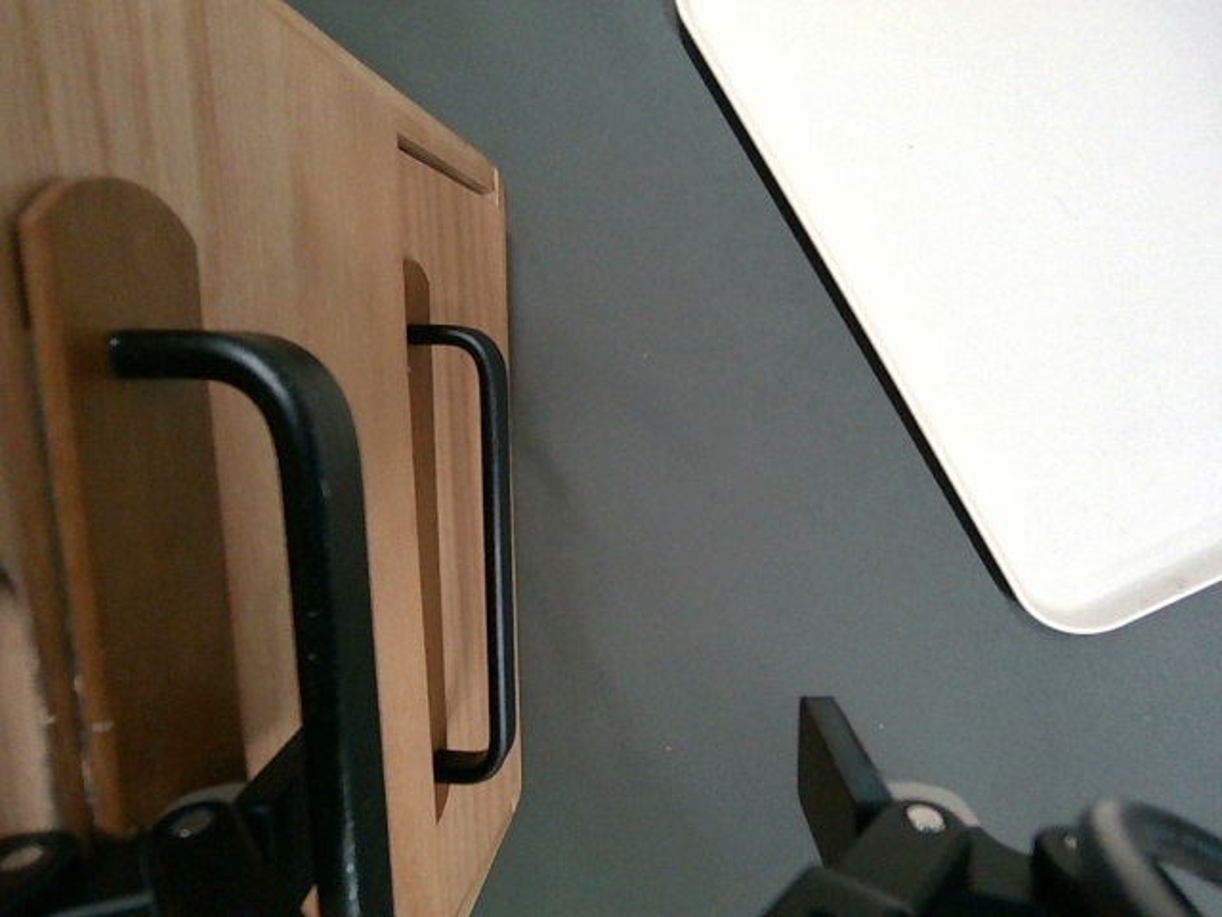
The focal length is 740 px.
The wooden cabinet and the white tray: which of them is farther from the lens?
white tray

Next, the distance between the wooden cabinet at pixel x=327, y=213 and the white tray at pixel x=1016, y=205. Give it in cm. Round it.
30

